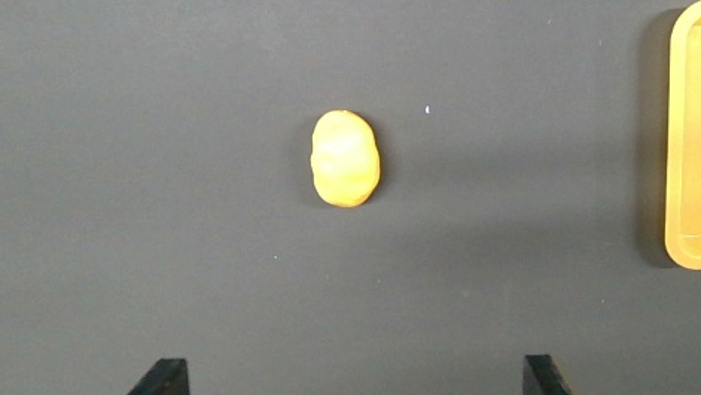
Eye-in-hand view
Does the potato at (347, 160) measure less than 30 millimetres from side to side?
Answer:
no
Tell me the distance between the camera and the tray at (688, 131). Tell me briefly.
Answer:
The tray at (688, 131) sits about 570 millimetres away.
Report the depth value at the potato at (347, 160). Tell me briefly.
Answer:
The depth is 531 millimetres.
